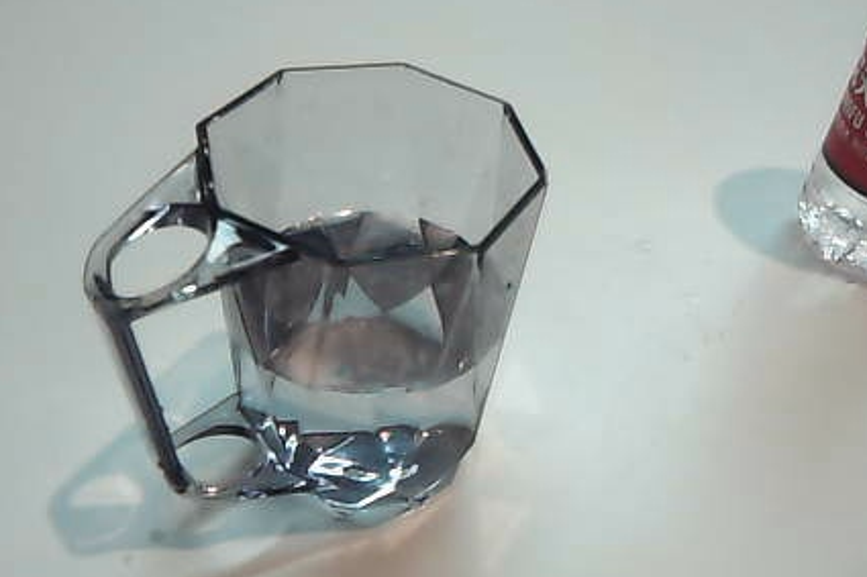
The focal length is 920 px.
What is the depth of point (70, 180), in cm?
35.5
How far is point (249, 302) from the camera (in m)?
0.204
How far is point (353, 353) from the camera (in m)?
0.211
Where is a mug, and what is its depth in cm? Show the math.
Location: (364, 198)
Edge pixels: (239, 498), (361, 67)
Apparent size = √((361 − 239)² + (498 − 67)²) = 448 px
Real size ≈ 12.2 cm
Depth = focal length × real size / apparent size = 920 × 12.2 / 448 = 25.1 cm
